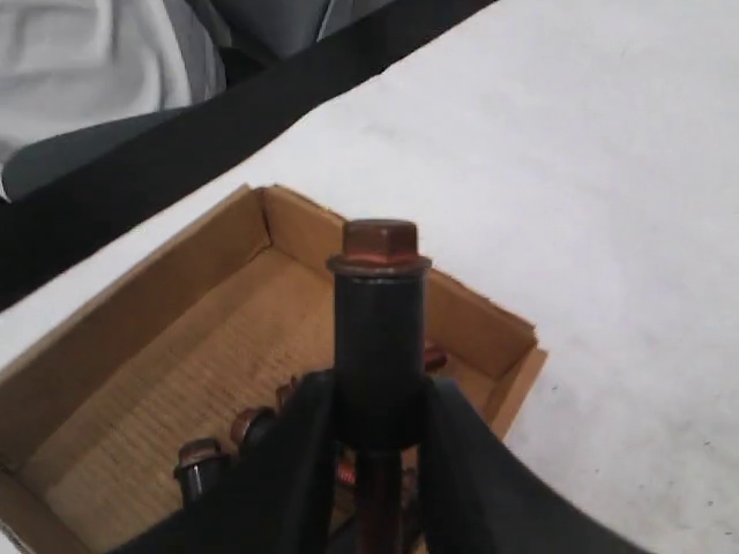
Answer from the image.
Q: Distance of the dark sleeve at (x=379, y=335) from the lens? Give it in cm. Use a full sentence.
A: Seen from the camera, the dark sleeve at (x=379, y=335) lies at a depth of 10.3 cm.
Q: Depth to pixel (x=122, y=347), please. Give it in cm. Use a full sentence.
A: In this image, the depth of pixel (x=122, y=347) is roughly 23.7 cm.
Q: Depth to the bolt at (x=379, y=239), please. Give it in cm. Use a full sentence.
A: The bolt at (x=379, y=239) appears at a camera distance of 10.6 cm.
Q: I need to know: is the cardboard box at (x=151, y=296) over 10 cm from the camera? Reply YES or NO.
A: YES
